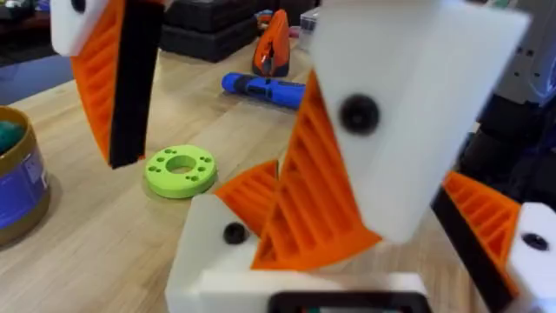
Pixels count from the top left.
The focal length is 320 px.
How wide is the screw @ x=360, y=114, for grasping purposes in cm? Number only.
Answer:
1.1
